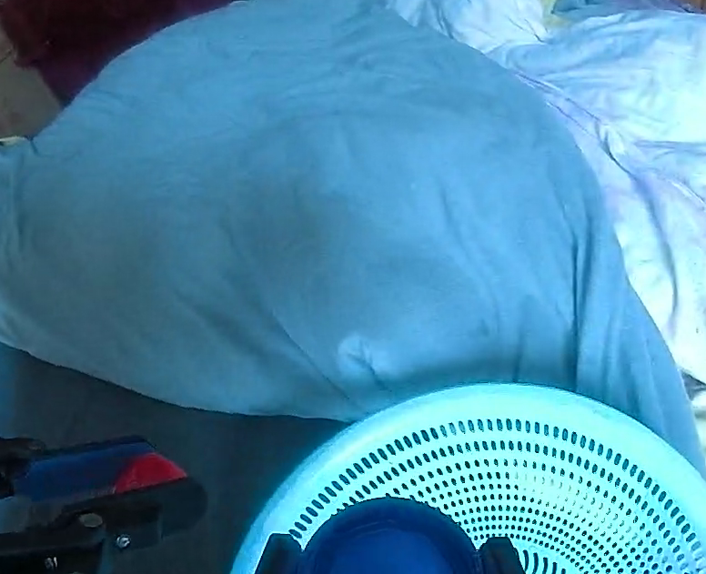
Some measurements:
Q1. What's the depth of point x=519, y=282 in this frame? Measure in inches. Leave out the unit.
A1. 19.0

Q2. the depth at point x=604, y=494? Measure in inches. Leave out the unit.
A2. 14.9

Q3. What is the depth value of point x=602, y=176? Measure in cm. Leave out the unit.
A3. 52.4

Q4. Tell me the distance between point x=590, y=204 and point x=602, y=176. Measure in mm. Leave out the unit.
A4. 67

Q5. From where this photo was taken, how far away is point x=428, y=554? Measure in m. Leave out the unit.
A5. 0.103

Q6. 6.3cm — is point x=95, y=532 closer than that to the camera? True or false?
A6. false

